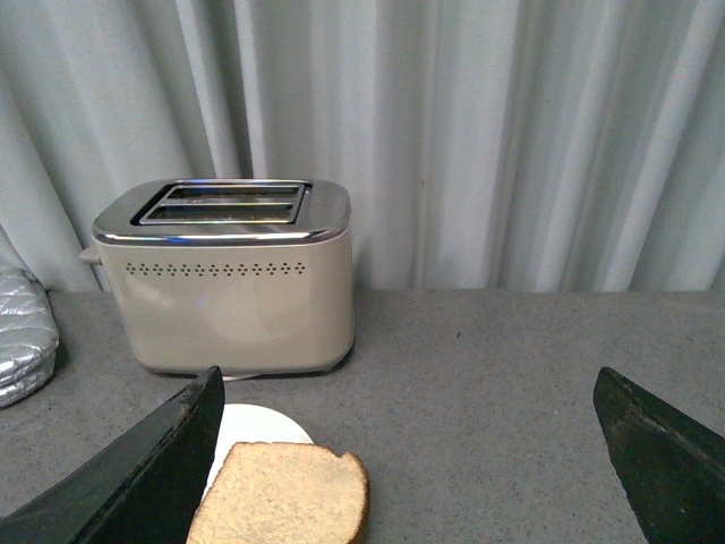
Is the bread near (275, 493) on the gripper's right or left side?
left

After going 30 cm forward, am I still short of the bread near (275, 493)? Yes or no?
no

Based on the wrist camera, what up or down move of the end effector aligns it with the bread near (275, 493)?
down by 25.8 cm

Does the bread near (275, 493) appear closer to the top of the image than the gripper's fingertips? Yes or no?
no

